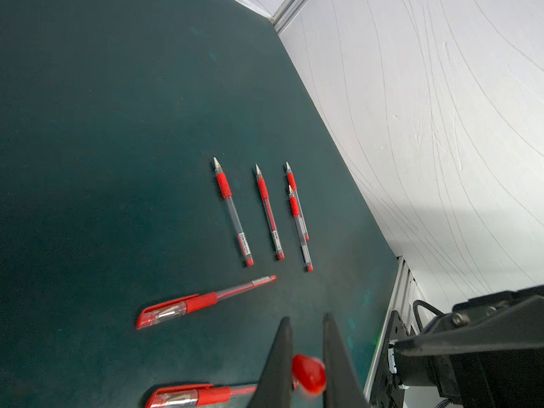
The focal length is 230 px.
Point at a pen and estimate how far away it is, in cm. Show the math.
Pixel: (260, 178)
Endpoints: (256, 164), (281, 259)
Apparent size = sqrt((281 - 256)^2 + (259 - 164)^2) = 98 px
True size: about 13.5 cm
Depth = focal length * true size / apparent size = 230 * 13.5 / 98 = 31.7 cm
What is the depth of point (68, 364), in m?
0.148
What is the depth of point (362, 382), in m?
0.345
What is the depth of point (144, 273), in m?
0.197
